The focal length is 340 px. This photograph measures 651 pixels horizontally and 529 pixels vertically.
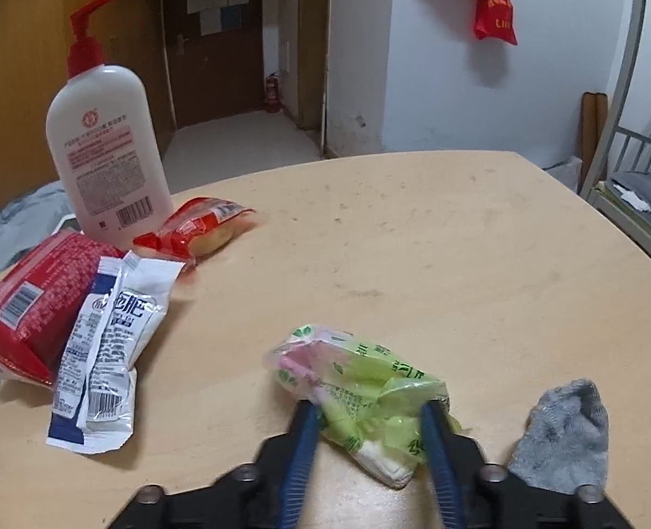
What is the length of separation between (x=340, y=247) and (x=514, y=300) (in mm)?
117

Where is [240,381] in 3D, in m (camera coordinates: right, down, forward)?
(-0.041, 0.054, 0.148)

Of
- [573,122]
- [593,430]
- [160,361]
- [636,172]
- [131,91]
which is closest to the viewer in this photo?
[593,430]

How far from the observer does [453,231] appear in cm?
23.5

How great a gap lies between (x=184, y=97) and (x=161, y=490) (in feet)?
13.096

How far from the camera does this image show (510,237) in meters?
0.232

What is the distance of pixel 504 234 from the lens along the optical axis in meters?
0.235

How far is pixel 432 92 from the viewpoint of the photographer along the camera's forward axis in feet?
4.307

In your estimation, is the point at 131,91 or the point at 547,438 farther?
the point at 131,91

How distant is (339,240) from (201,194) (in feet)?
0.495

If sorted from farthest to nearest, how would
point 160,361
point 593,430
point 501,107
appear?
point 501,107 → point 160,361 → point 593,430

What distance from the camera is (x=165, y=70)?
2.860 metres

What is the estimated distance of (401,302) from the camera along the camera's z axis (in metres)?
0.182

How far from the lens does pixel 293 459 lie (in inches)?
3.16

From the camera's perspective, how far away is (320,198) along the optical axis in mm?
275

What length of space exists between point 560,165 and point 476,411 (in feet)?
7.114

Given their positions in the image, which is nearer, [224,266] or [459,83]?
[224,266]

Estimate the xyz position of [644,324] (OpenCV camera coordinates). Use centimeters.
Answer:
(23.0, 3.1, 15.8)

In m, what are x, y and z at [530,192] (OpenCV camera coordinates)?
(0.207, -0.084, 0.297)

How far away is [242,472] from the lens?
2.84 inches

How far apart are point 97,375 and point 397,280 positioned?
17.5 cm

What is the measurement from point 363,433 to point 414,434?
19mm

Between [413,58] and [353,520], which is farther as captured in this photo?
[413,58]
